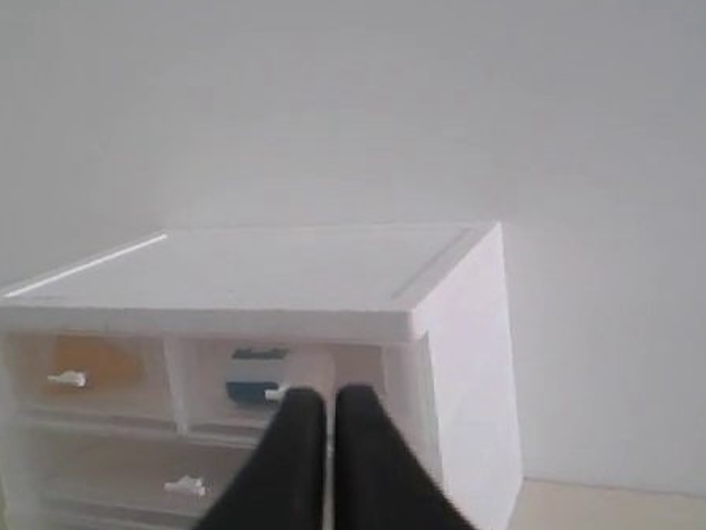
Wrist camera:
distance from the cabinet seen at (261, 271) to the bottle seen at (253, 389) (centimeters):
9.9
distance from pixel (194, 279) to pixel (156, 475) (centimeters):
13.8
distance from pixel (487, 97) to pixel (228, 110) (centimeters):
23.8
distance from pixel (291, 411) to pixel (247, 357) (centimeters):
39.7
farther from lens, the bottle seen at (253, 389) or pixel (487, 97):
pixel (487, 97)
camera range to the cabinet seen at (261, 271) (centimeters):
56.8
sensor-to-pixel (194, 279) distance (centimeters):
57.0
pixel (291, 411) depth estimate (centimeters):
10.6
